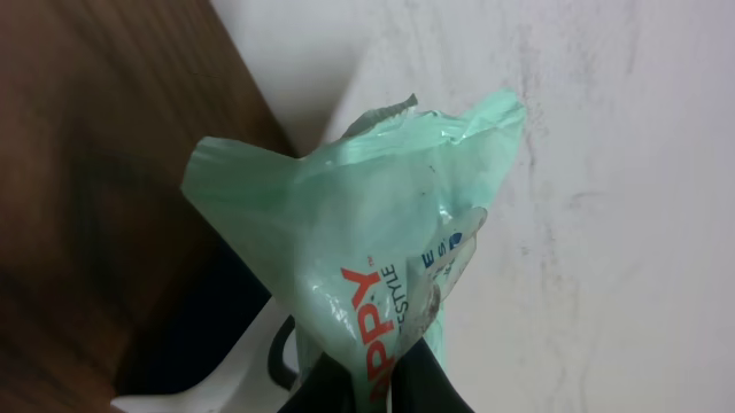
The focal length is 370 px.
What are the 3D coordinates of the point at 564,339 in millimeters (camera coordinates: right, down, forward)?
(134, 91, 256)

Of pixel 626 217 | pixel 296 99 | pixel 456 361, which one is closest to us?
pixel 626 217

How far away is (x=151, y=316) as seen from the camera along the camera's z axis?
0.156 meters

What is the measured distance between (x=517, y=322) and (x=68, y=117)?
273mm

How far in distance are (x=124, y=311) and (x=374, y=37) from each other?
0.153 metres

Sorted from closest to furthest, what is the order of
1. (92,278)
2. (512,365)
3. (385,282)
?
(385,282) → (92,278) → (512,365)

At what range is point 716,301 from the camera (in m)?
0.191

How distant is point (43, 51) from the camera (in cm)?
12.8

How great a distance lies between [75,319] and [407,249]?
128 mm

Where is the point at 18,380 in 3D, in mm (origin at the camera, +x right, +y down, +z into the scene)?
(-113, 56, 119)

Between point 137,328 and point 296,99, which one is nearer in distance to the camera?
point 137,328

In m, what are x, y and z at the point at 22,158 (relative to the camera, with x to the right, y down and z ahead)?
(-0.115, -0.016, 0.121)

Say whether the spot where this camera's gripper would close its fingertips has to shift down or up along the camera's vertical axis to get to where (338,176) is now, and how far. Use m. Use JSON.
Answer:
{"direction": "up", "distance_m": 0.041}

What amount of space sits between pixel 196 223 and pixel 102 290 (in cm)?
4.8

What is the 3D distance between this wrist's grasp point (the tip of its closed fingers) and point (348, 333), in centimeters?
2.8

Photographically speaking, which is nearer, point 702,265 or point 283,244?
point 283,244

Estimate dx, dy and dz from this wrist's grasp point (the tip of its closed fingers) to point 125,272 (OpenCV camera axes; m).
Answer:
(-0.097, -0.007, 0.053)

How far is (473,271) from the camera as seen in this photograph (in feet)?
0.790

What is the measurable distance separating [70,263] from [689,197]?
0.248 m

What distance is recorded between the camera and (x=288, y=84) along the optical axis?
0.199 metres

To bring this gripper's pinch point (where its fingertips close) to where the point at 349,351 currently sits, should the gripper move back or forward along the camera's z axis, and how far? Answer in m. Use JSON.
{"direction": "back", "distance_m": 0.027}

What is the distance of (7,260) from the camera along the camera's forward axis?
0.117 metres

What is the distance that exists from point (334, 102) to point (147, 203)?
100mm

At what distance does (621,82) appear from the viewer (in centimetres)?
14.0

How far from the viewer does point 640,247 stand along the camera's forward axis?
18.5 centimetres

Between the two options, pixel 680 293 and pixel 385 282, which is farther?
pixel 680 293

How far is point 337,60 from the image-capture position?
0.177m
